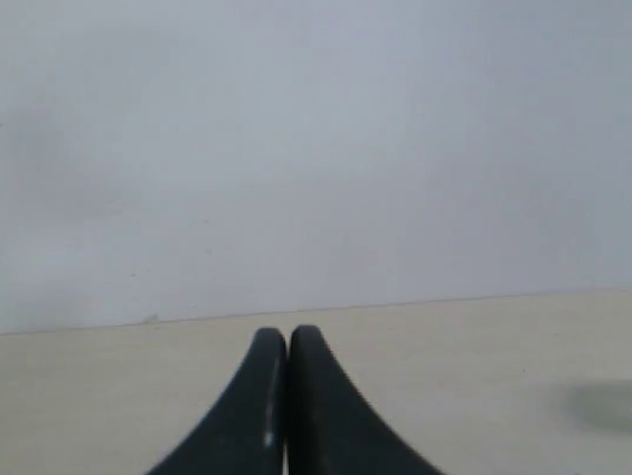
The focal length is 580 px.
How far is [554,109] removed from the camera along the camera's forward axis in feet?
2.082

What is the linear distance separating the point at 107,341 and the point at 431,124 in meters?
0.470

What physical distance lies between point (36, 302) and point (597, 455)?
648mm

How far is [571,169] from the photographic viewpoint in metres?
0.662

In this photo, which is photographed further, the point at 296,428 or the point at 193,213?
the point at 193,213

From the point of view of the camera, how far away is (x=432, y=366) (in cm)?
61.4

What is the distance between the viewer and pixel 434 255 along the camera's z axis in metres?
0.710

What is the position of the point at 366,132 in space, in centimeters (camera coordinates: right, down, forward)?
(5.6, -11.7, 64.8)

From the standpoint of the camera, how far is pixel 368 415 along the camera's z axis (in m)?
0.086

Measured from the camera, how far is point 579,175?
2.182 ft

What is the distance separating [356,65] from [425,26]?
0.079 meters

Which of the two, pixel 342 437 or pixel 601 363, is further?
pixel 601 363

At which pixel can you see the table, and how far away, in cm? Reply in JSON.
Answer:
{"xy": [482, 357], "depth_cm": 62.2}

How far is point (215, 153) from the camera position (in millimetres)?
662

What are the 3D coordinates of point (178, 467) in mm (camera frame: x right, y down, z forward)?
(-16, 27, 70)

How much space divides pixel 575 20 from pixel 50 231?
636 millimetres

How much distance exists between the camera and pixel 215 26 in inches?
23.79
